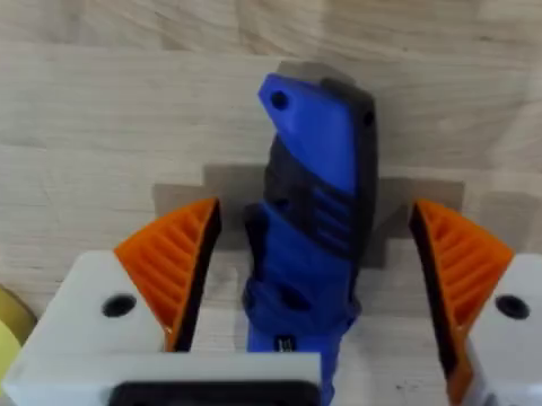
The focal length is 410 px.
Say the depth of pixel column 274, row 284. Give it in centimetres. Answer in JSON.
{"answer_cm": 18.6}
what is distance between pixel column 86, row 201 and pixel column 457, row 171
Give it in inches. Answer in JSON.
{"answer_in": 7.3}
